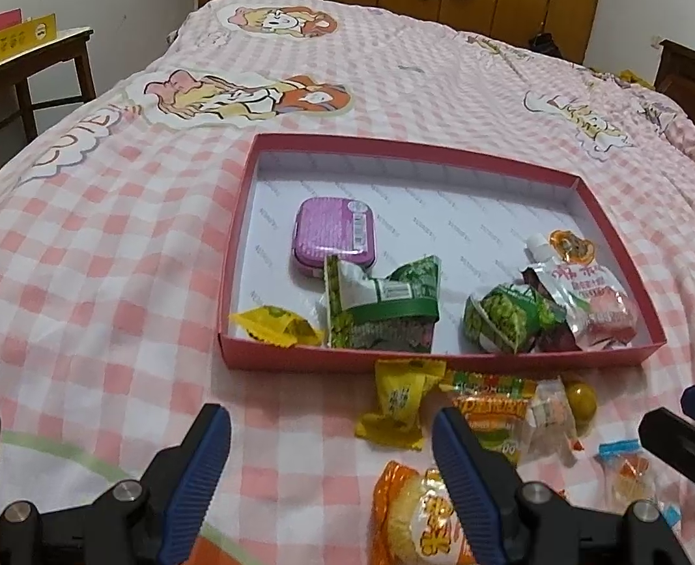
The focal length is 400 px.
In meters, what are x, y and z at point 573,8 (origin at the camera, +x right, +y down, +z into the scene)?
(1.673, -2.034, 2.067)

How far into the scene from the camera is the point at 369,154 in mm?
291

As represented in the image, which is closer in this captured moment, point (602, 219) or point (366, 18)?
point (602, 219)

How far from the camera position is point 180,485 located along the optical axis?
7.3 cm

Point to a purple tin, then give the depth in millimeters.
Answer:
[336,236], 231 millimeters

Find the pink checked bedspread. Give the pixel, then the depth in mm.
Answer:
(72, 281), 195 mm

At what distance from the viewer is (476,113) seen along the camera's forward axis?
0.54 m

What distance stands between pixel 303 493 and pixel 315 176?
0.22m

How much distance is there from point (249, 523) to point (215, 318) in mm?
107

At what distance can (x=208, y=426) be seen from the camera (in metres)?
0.10

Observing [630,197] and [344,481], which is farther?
[630,197]

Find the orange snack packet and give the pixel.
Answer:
[414,522]

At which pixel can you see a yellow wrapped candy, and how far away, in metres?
(398, 405), 0.170 metres

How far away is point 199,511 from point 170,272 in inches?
6.09

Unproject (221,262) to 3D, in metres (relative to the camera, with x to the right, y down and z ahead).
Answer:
(-0.074, -0.012, 0.227)

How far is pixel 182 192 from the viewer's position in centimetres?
25.3

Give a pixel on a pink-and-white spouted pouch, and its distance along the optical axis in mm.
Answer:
(590, 288), 221 mm

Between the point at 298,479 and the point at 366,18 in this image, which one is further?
the point at 366,18

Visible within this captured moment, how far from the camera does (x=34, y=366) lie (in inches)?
6.30

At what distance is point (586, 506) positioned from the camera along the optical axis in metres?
0.16

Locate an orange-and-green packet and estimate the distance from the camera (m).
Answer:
(496,412), 0.167 m

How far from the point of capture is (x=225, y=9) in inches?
33.24

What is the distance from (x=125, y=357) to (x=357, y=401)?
0.12 metres
